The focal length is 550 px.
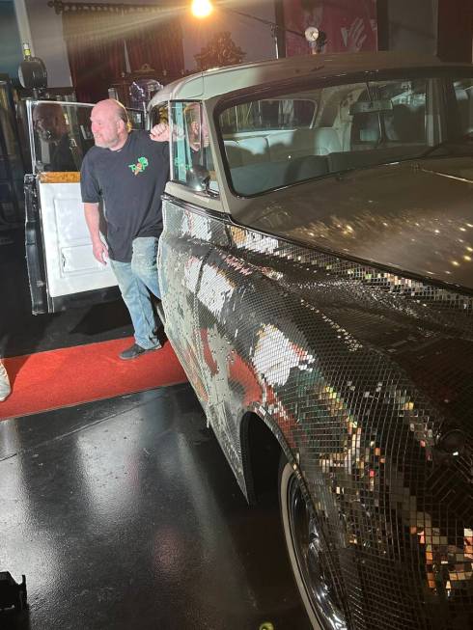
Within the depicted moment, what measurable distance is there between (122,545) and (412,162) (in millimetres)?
2087

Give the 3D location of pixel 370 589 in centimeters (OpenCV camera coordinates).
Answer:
(28, 57, 114)

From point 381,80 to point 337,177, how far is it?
645 millimetres

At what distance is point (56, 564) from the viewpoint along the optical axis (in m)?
2.25

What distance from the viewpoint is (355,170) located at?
2.48 metres

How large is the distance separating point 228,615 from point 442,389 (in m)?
1.26

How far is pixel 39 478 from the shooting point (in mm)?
2848

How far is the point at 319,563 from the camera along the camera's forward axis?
1.60 metres

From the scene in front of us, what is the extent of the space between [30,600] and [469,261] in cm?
198

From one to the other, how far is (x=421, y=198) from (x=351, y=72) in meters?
0.94

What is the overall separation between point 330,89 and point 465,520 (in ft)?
7.48

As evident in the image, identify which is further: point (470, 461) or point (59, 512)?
point (59, 512)

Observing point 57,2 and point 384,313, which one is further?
point 57,2

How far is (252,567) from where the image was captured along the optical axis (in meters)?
2.12

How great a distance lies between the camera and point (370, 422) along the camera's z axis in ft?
3.91

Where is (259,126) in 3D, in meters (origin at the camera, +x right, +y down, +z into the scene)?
(0.12, -1.01, 2.94)

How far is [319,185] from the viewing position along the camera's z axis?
241 cm

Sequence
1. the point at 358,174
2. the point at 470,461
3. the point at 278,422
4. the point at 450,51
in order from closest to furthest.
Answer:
the point at 470,461 → the point at 278,422 → the point at 358,174 → the point at 450,51

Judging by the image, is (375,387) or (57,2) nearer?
(375,387)

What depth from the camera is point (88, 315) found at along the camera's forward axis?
17.7 feet

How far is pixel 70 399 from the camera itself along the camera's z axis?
3.66m

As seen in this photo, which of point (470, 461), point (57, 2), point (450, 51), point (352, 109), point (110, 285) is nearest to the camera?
point (470, 461)

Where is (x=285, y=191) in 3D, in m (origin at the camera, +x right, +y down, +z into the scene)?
(0.22, -0.55, 2.45)
